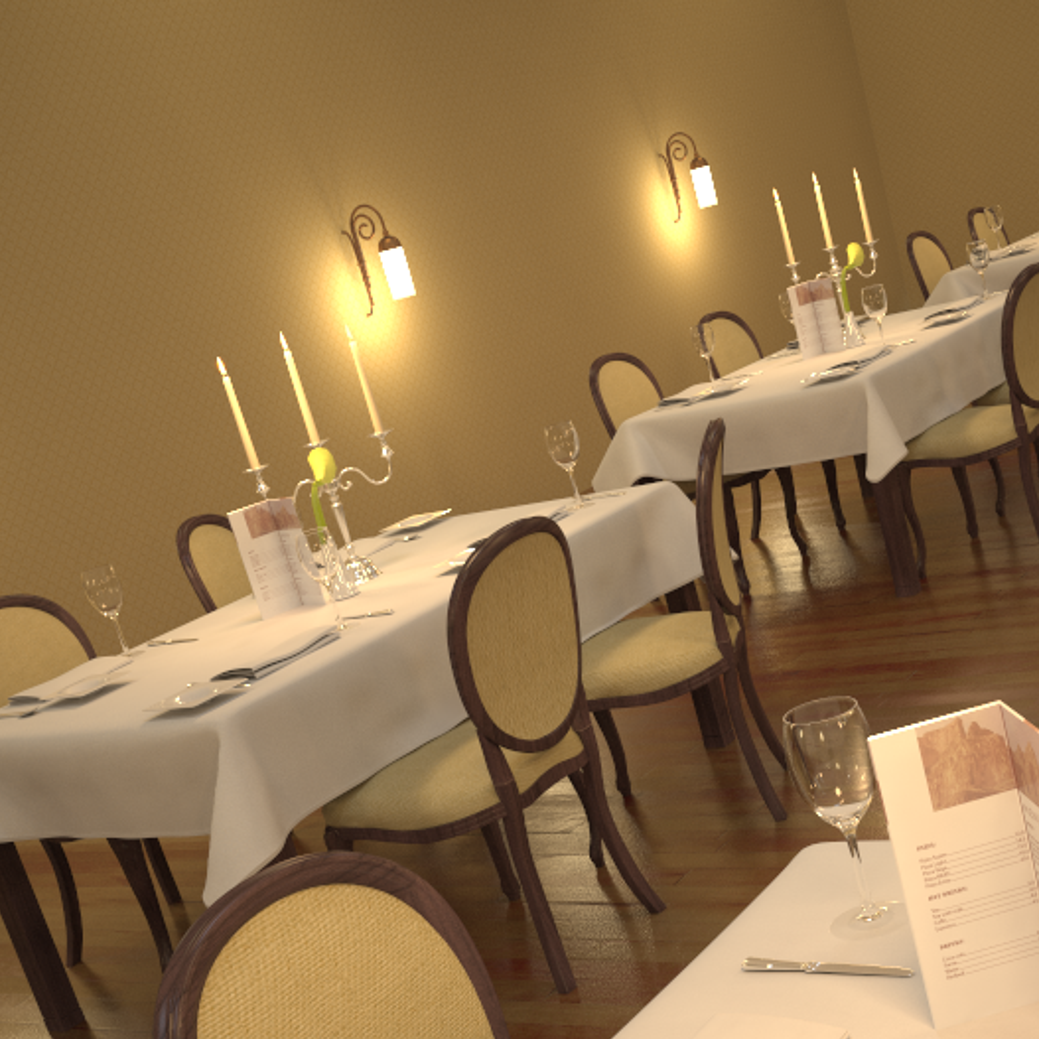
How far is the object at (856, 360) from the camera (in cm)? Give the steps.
Edge pixels: (827, 370), (892, 348)
Real size ≈ 23.9 cm
Apparent size = √((892 - 827)² + (370 - 348)²) = 69 px
Focal length ≈ 1750 px
Distance from the camera = focal length · real size / apparent size = 1750 · 23.9 / 69 = 606.2 cm
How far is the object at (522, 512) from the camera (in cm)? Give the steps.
Edge pixels: (464, 547), (575, 506)
Real size ≈ 31.0 cm
Apparent size = √((575 - 464)² + (547 - 506)²) = 118 px
Distance from the camera = focal length · real size / apparent size = 1750 · 31.0 / 118 = 459.7 cm
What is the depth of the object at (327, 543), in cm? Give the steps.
Edge pixels: (311, 446), (340, 601)
Real size ≈ 38.3 cm
Apparent size = √((340 - 311)² + (601 - 446)²) = 158 px
Distance from the camera = focal length · real size / apparent size = 1750 · 38.3 / 158 = 424.2 cm
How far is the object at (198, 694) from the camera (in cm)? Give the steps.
Edge pixels: (147, 708), (249, 682)
Real size ≈ 21.5 cm
Apparent size = √((249 - 147)² + (708 - 682)²) = 105 px
Distance from the camera = focal length · real size / apparent size = 1750 · 21.5 / 105 = 358.3 cm
